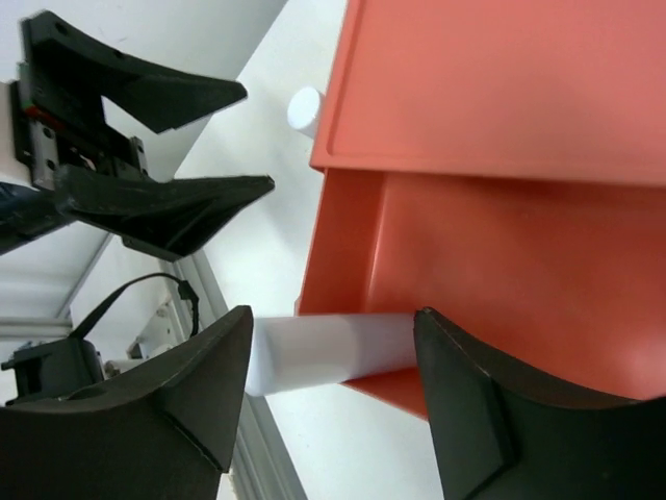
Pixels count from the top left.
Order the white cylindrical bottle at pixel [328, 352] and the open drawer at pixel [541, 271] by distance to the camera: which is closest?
white cylindrical bottle
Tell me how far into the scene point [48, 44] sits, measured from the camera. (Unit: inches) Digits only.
8.6
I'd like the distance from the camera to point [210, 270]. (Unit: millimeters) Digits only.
505
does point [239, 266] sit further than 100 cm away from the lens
No
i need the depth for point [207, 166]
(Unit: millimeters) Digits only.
544
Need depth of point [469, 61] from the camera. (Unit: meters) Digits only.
0.169
